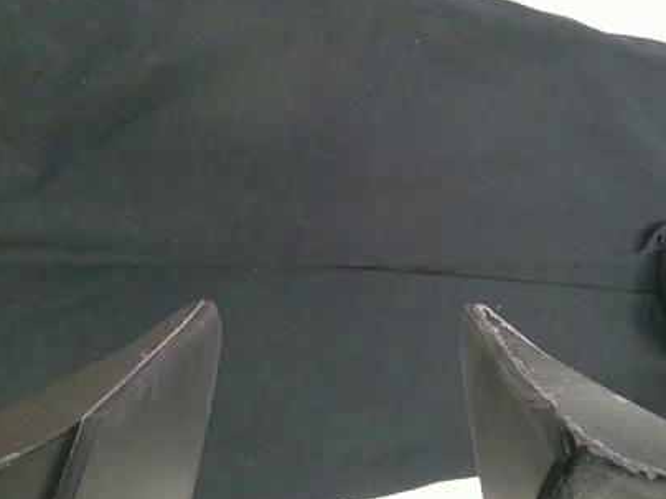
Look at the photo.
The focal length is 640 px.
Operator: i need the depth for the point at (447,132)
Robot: Approximately 0.299 m.
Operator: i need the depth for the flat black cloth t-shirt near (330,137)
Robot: Approximately 0.274 m.
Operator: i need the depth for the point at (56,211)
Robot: Approximately 0.232 m.
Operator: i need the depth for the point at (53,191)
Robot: Approximately 0.230 m.
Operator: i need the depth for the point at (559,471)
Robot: Approximately 0.076 m.
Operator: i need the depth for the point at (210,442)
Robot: Approximately 0.278 m.
